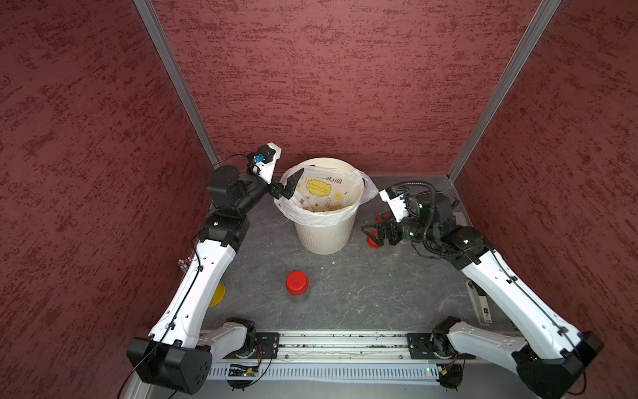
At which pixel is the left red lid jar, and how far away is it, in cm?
(297, 282), 75.8 cm
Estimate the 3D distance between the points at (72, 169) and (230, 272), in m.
0.552
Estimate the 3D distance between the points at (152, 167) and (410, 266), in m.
0.966
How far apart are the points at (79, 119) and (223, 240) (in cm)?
44.8
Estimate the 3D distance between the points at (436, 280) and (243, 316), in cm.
70.8
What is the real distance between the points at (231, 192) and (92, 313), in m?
0.480
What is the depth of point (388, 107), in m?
0.977
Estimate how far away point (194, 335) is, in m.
0.407
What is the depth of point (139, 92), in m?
0.718
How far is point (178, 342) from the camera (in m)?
0.379
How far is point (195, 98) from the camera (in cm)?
95.7
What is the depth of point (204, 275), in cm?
44.0
